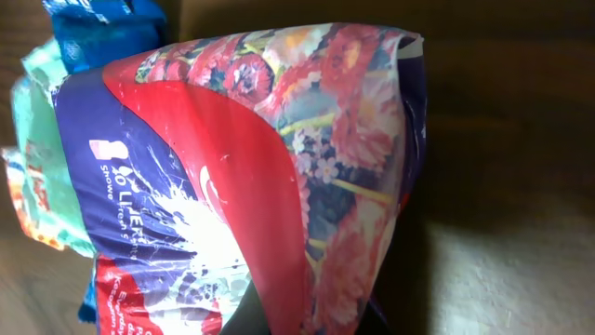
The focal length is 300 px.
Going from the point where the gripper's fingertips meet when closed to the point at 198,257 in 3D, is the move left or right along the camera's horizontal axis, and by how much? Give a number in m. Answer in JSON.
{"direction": "left", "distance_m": 0.032}

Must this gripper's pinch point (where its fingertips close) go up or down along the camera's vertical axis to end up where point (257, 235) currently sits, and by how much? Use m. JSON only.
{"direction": "up", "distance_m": 0.019}

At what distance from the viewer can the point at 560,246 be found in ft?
0.26

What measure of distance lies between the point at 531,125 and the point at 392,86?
0.151ft

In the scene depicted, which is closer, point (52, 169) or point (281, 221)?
point (281, 221)

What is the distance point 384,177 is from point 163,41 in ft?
0.41

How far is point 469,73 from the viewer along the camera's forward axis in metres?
0.08

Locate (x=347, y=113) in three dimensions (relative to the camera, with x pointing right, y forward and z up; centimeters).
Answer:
(1.1, 6.2, 1.1)

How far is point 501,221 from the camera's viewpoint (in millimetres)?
86

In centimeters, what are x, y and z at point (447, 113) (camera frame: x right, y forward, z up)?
(4.5, 8.8, 1.6)

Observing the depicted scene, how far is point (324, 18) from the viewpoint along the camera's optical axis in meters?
0.10

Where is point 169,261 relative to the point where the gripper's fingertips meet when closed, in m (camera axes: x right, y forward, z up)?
(-0.043, 0.008, 0.002)

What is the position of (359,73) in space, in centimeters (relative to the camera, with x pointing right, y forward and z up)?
(1.3, 6.2, 1.9)

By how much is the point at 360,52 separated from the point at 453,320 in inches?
3.63

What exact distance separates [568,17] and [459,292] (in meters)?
0.08

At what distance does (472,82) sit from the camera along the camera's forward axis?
0.273 feet

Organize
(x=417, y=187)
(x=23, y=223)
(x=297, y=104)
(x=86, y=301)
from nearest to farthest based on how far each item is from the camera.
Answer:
(x=297, y=104) → (x=417, y=187) → (x=86, y=301) → (x=23, y=223)

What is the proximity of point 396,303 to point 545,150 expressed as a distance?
0.07 metres

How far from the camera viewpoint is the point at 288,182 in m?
0.07

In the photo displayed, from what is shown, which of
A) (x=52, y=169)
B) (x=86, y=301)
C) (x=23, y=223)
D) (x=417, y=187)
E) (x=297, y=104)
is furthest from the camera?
(x=23, y=223)

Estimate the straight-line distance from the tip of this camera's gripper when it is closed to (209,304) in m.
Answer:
0.03

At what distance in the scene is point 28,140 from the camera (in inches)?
6.21

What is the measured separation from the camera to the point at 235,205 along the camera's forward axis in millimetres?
69

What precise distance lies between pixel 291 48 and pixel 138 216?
7.2 centimetres

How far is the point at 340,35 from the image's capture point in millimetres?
66

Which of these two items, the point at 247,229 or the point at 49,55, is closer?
the point at 247,229

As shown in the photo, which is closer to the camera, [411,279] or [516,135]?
[516,135]
